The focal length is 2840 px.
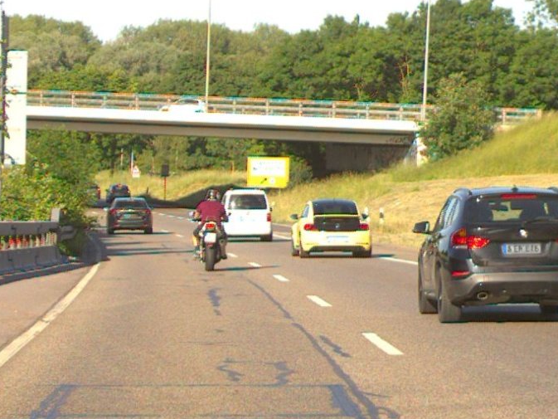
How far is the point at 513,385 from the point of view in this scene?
2176 cm

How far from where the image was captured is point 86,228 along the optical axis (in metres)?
64.1

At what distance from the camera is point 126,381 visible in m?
22.4

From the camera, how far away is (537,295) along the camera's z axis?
3067 centimetres

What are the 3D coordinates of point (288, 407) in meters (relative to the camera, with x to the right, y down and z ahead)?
(0.07, 1.37, 19.75)

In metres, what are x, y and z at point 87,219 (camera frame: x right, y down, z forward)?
(-4.63, 0.24, 68.77)

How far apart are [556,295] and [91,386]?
10012 mm

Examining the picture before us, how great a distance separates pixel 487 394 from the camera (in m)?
21.0

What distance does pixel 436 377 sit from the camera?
2294 cm

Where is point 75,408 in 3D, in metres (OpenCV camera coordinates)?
(-1.40, 1.36, 19.56)

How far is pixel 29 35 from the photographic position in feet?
228

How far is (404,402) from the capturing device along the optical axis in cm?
2012

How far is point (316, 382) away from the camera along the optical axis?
22198 millimetres
